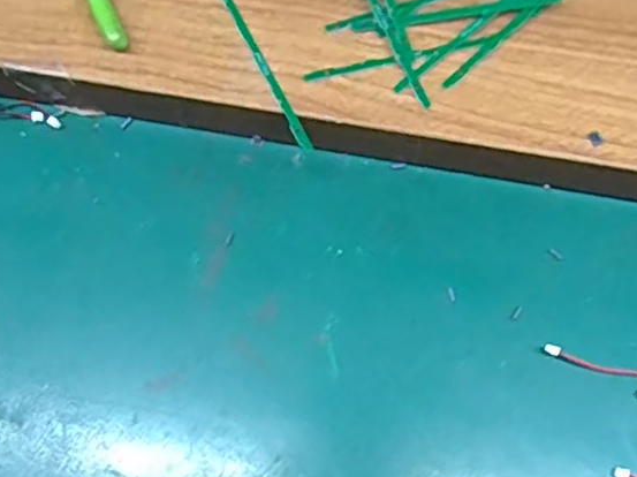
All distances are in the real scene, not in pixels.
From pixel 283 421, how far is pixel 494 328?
0.302 ft

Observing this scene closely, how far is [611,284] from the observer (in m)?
0.288

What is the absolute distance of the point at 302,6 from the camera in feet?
1.010

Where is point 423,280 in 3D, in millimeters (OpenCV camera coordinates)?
(43, 17, 289)

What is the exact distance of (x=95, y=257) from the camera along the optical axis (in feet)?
0.977

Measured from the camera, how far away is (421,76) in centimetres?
29.2

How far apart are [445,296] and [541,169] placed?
70 mm

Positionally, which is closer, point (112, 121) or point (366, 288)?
point (366, 288)

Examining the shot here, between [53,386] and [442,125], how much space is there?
0.187 m

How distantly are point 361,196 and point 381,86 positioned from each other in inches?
1.81

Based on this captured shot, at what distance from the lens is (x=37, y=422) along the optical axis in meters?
0.274

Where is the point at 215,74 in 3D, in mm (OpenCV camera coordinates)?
(-42, -67, 295)

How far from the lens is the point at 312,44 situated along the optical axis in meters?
0.300

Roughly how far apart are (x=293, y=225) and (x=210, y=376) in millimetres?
72

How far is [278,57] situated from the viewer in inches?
11.78

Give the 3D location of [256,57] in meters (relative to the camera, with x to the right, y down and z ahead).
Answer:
(-0.026, -0.075, 0.297)

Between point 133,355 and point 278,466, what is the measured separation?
2.91 inches

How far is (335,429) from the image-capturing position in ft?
0.890

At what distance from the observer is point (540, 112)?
0.944 feet

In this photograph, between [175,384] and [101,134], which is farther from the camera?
[101,134]
